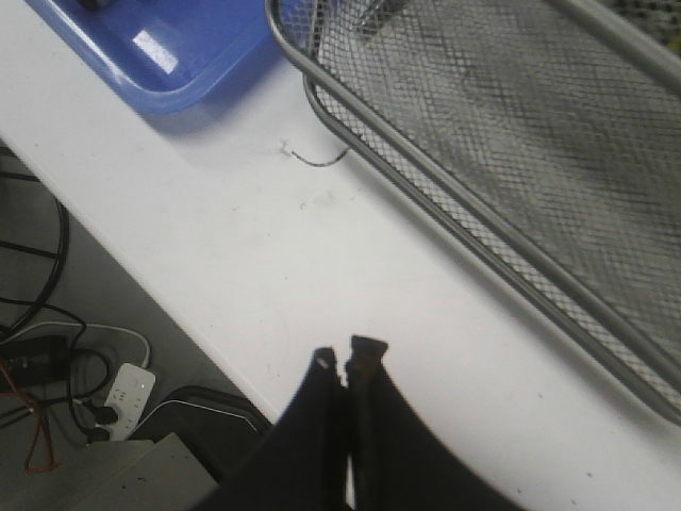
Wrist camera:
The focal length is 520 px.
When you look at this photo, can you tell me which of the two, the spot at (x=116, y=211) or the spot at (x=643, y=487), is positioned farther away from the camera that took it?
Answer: the spot at (x=116, y=211)
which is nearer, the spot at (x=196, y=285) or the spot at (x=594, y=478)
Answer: the spot at (x=594, y=478)
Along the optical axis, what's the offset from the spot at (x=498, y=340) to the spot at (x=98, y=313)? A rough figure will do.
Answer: approx. 83 cm
